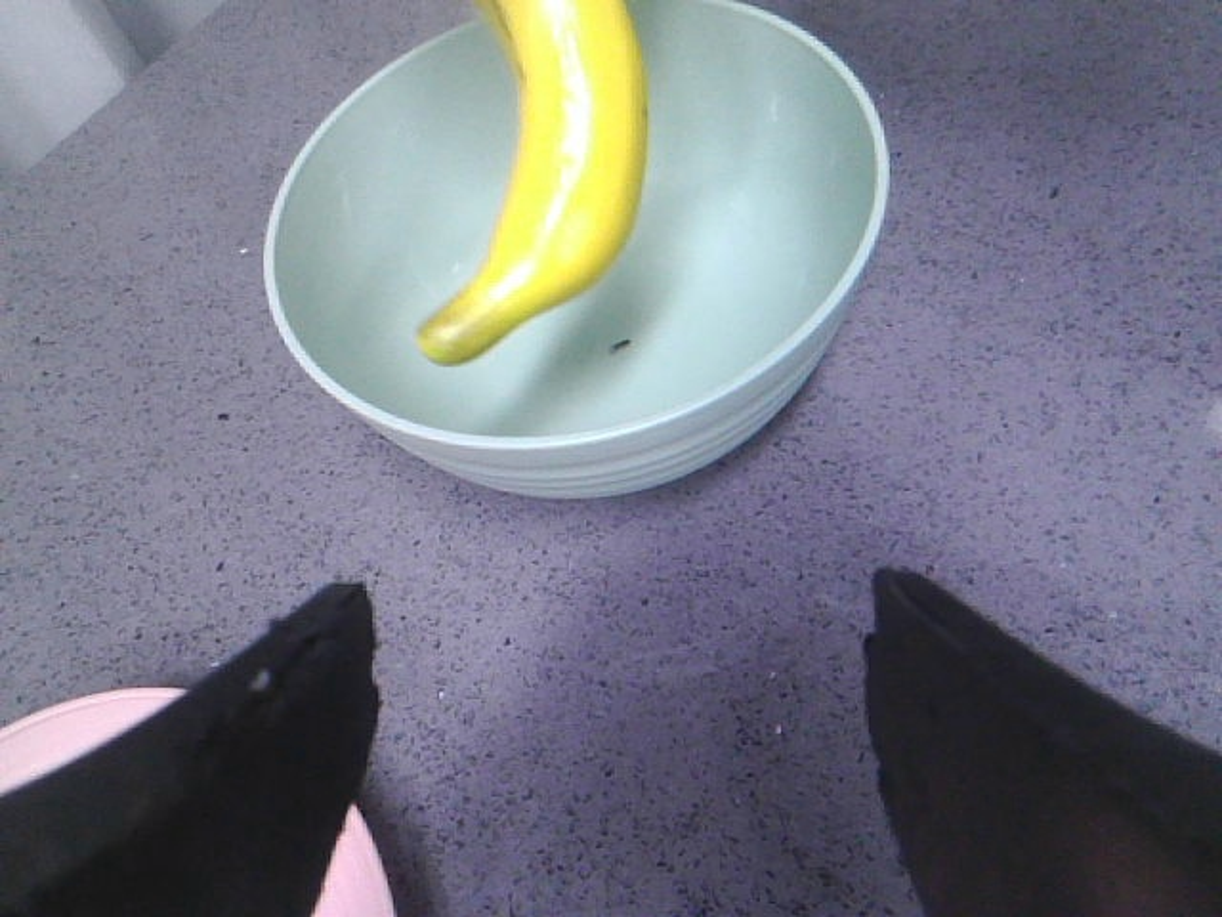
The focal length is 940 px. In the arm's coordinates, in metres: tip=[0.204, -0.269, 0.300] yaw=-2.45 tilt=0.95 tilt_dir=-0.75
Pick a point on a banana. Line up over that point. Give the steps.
Banana: pixel (556, 172)
Where the gripper would land: (693, 891)
Offset right in the image: about -0.021 m
Offset up in the image: about 0.144 m
Image right, in the arm's axes = (cos(yaw), sin(yaw)) = (cos(-2.45), sin(-2.45)) = (-0.770, -0.638)
Image up, in the arm's axes = (-sin(yaw), cos(yaw)) = (0.638, -0.770)
Move = offset right * image right + offset up * image up = -0.021 * (-0.770, -0.638) + 0.144 * (0.638, -0.770) = (0.108, -0.097) m
New position = tip + move = (0.204, -0.269) + (0.108, -0.097) = (0.312, -0.366) m
Length of the move = sqrt(0.108^2 + (-0.097)^2) = 0.145 m
Lined up before moving (within 0.02 m)? 0.145 >= 0.02, so no
